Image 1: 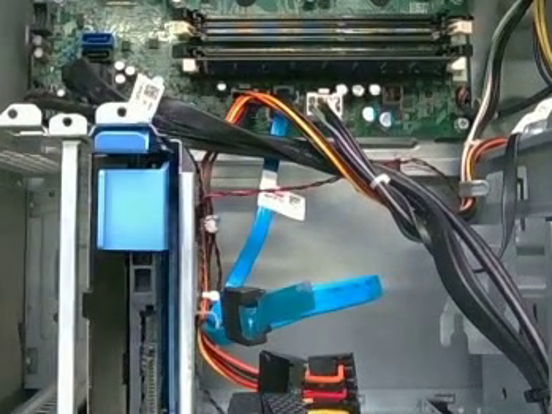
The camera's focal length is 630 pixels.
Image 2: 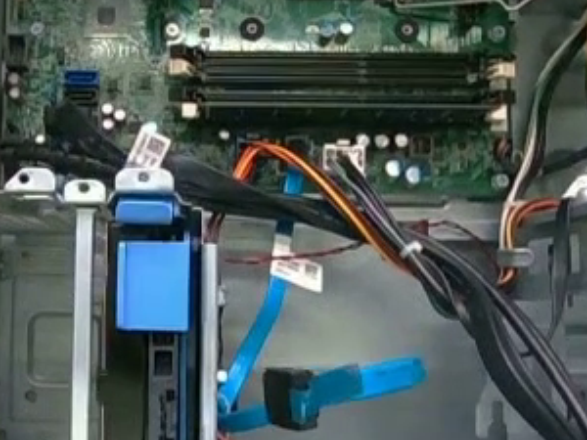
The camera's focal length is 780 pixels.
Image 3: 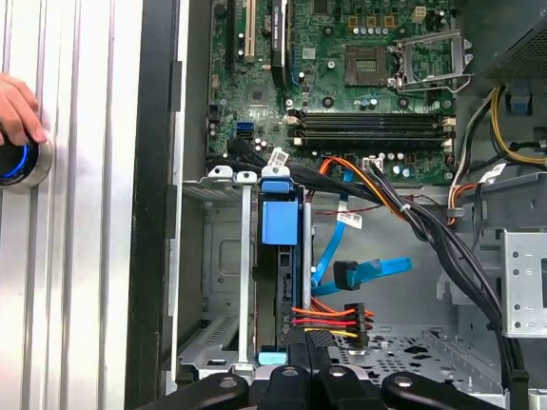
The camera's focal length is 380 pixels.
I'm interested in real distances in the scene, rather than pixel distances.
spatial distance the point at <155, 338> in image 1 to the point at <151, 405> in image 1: 0.02 m
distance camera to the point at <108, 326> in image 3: 0.39 m
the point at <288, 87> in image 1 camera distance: 0.32 m
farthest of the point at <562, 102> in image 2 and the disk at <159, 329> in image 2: The point at <562, 102> in image 2
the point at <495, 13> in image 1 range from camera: 0.36 m
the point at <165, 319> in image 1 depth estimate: 0.21 m
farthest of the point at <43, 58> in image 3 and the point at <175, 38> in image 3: The point at <43, 58> in image 3
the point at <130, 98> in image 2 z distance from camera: 0.37 m
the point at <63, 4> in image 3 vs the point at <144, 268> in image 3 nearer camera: The point at <144, 268> in image 3
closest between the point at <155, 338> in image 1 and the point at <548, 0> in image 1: The point at <155, 338> in image 1
